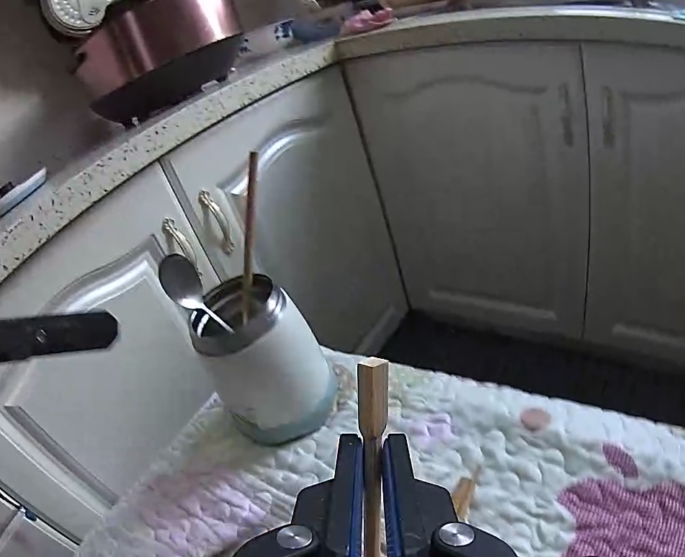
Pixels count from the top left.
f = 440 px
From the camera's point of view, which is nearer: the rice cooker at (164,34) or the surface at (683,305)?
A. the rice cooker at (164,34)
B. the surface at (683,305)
A
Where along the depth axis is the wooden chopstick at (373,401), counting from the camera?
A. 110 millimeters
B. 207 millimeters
A
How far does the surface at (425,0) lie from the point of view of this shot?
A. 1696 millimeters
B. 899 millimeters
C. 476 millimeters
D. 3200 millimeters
B
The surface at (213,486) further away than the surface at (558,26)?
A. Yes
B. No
B
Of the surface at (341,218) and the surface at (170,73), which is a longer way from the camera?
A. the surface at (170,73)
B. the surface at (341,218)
B
